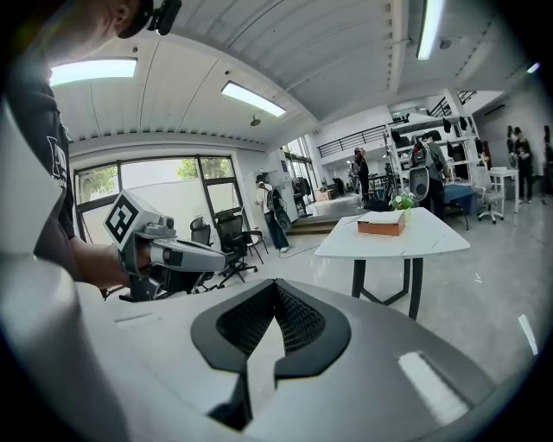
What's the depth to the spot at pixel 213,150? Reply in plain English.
The distance from the camera to the spot at pixel 213,150 is 2.78 metres.
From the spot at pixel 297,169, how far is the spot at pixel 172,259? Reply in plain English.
Taking depth into account, the spot at pixel 297,169 and the spot at pixel 172,259 are 5.62 metres apart.
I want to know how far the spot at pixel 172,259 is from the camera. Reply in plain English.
The distance from the camera to the spot at pixel 172,259 is 0.14 metres.
